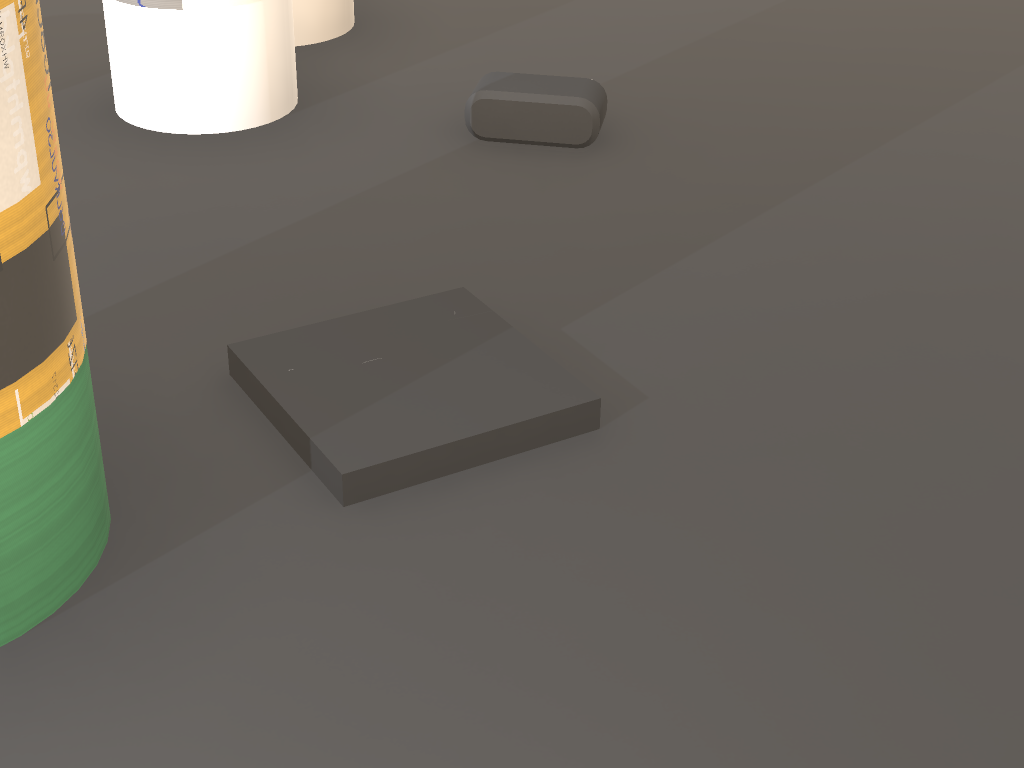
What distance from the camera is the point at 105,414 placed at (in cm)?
34.2

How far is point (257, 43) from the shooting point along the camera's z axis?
485 mm

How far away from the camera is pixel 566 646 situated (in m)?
0.276

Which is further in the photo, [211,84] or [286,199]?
[211,84]

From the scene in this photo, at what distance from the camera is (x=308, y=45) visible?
57.0 cm

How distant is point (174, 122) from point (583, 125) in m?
0.129

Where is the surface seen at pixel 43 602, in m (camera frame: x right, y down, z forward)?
(-0.084, 0.039, 0.279)

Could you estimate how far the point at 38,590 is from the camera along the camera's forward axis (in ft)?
0.907

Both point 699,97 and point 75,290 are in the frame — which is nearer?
point 75,290

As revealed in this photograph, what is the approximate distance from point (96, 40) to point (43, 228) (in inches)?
13.31

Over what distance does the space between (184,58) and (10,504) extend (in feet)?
0.807

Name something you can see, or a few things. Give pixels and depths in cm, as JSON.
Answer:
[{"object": "tile", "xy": [410, 393], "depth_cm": 33.6}]

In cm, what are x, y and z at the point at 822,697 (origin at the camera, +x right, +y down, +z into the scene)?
(5.3, 5.4, 26.5)

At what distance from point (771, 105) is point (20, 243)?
32.6 cm

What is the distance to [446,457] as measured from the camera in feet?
1.052

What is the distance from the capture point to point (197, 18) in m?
0.472

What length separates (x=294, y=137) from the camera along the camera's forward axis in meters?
0.489

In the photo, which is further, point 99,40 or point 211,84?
point 99,40
